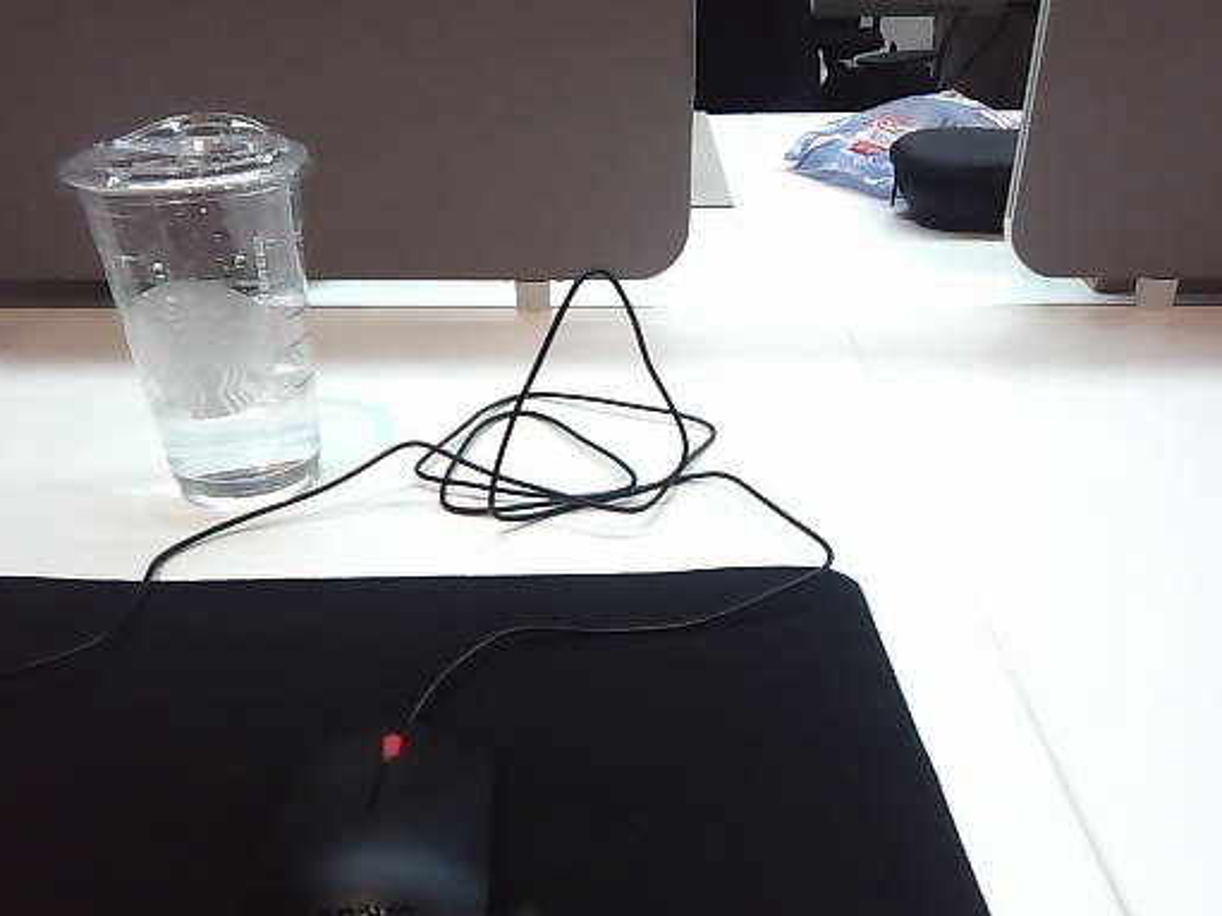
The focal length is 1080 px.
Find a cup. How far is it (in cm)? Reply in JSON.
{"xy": [190, 199], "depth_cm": 40.7}
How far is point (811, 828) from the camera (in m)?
0.308
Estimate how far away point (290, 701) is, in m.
0.357
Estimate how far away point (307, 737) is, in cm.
34.2
